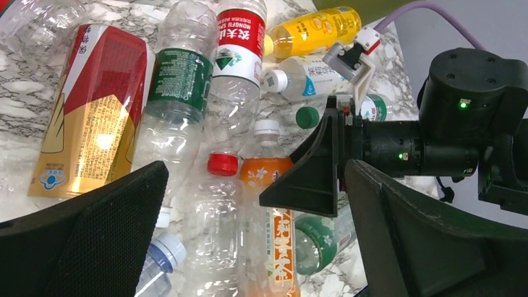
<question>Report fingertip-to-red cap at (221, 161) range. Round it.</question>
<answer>18 centimetres</answer>
